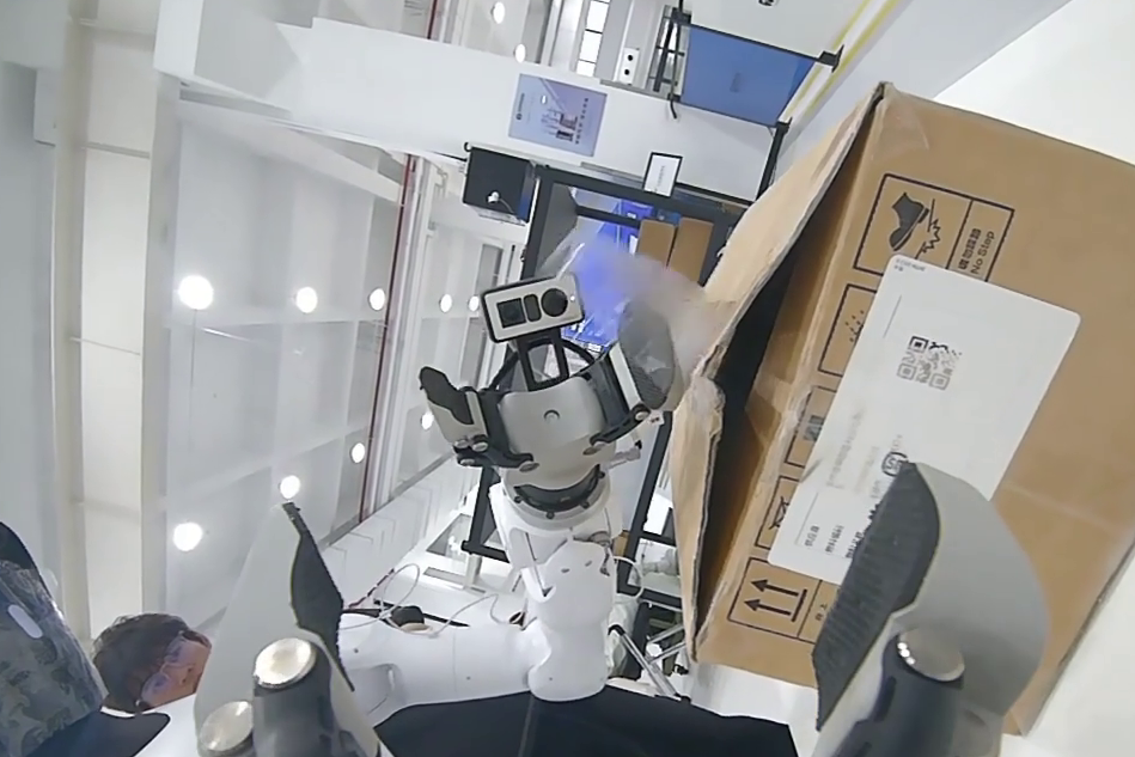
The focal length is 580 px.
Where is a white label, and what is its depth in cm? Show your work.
Position in the image: (945, 413)
Edges: (827, 583), (980, 281)
Apparent span = √((980 - 827)² + (583 - 281)²) = 339 px
Actual span ≈ 13.4 cm
Distance from the camera = focal length · actual span / apparent span = 580 · 13.4 / 339 = 22.9 cm
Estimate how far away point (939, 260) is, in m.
0.208
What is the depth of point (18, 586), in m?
0.477
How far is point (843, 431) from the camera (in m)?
0.229
